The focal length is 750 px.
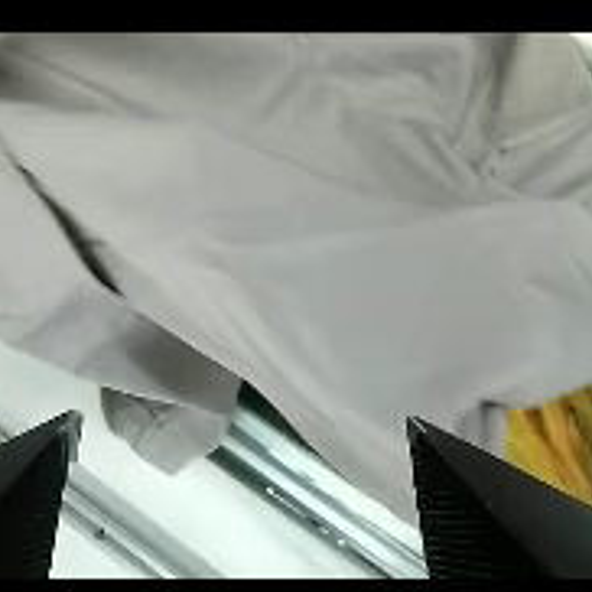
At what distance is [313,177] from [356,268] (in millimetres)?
59

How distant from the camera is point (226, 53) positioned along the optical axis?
0.446 meters

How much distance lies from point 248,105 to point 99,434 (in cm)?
25.9

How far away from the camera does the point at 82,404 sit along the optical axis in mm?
537

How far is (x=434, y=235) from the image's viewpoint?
44.7 cm

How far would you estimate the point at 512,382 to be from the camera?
44.7 cm

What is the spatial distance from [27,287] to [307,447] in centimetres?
21.6

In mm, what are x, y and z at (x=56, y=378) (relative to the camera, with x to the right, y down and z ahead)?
(-179, 62, 543)

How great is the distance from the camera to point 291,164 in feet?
1.451

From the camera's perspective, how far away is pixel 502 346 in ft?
1.459

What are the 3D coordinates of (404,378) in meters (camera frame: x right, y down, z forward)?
(0.064, 0.049, 0.442)

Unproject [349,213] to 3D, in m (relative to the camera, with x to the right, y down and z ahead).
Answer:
(0.031, -0.048, 0.443)

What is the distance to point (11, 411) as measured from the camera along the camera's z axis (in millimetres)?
551

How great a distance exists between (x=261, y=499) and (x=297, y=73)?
0.279 metres

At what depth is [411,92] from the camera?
46.6cm

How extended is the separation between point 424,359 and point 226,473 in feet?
0.543

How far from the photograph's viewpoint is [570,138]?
0.456 meters

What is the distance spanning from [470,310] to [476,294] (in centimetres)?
1.0
